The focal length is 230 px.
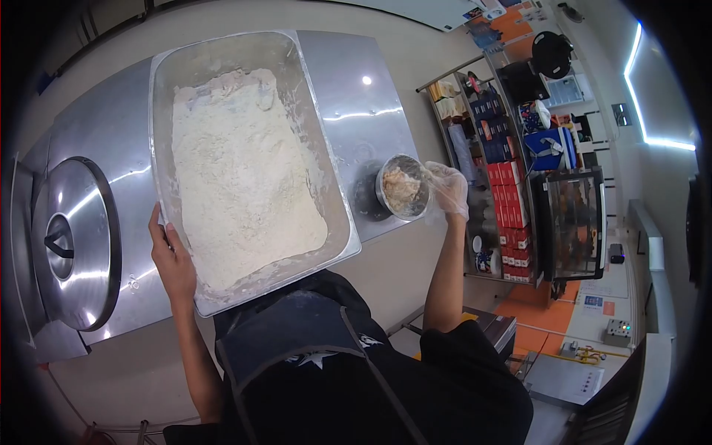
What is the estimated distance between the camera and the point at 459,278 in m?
0.41

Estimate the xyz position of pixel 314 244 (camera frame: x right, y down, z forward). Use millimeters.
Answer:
(-89, 30, 486)

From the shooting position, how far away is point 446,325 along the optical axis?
1.306 feet

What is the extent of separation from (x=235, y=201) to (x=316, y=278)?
9.03 inches

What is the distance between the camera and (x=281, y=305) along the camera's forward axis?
33.3 cm

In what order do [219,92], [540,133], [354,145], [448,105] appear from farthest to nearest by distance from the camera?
[448,105], [540,133], [354,145], [219,92]

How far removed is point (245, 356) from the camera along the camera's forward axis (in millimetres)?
206

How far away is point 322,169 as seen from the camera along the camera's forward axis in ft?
1.42

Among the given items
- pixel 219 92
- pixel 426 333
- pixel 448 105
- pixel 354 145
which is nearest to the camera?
pixel 426 333

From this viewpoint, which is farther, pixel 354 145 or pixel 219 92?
pixel 354 145

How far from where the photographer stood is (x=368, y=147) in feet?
2.02

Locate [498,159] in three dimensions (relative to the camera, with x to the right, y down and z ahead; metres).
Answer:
(1.116, -0.559, 1.484)

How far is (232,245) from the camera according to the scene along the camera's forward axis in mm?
409

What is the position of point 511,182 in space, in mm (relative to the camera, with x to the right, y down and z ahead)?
(1192, -371, 1441)

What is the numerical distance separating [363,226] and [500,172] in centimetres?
149.2

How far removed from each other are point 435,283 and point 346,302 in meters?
0.18

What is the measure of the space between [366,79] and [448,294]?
639mm

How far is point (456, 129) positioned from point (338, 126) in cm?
166.1

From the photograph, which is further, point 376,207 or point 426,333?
point 376,207

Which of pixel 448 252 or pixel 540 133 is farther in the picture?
pixel 540 133

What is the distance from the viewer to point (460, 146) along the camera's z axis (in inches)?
70.50

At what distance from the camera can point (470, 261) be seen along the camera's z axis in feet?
6.67

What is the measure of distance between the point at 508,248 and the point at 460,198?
5.436 feet
